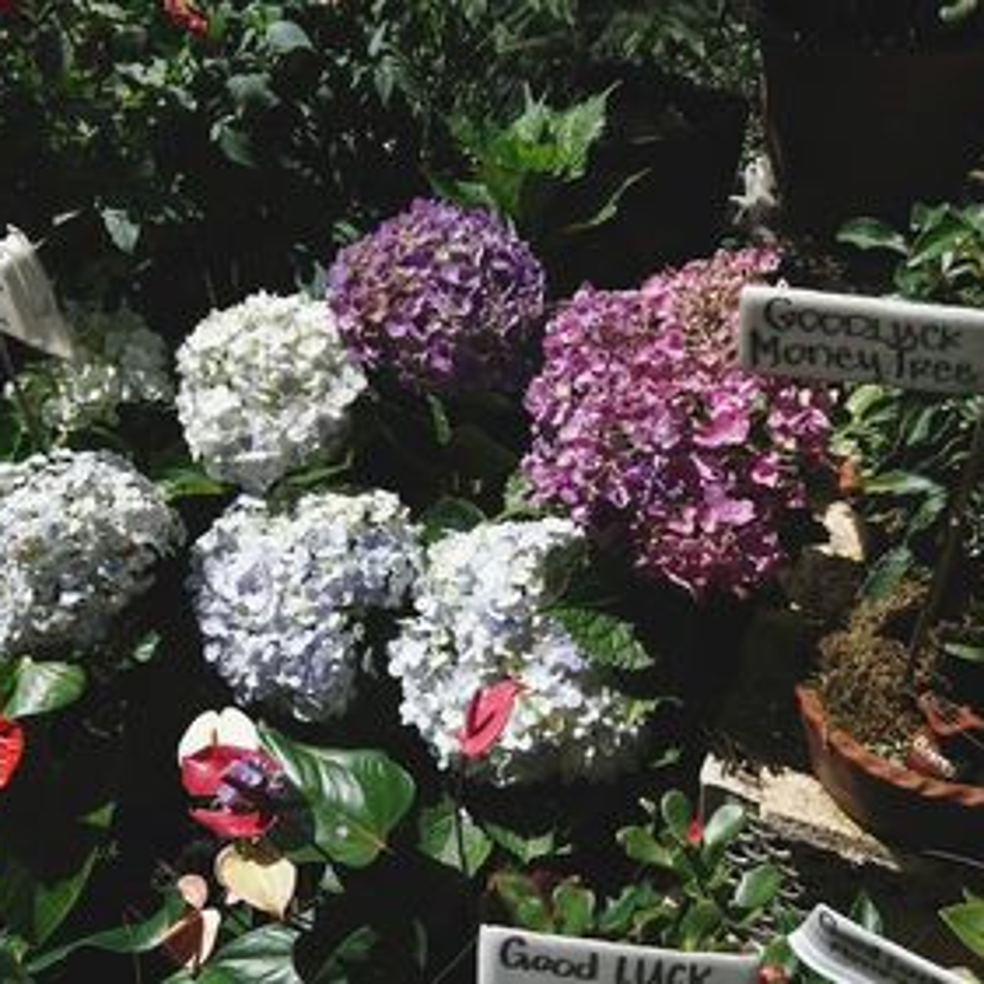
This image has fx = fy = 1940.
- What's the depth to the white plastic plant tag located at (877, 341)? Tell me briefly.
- Somewhere near 1068 mm.
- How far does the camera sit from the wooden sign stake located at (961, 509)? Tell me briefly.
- 1110 mm.
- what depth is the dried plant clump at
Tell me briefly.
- Its depth is about 1183 mm.
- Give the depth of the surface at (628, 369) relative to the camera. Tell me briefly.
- It's 1200 mm away.
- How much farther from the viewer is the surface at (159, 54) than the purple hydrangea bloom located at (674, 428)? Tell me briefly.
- Approximately 318 mm.
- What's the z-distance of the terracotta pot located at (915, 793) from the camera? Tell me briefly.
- Maybe 1118 mm.
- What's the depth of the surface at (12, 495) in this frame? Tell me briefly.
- Depth: 1276 mm.
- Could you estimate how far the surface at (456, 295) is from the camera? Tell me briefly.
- Looks like 1322 mm.
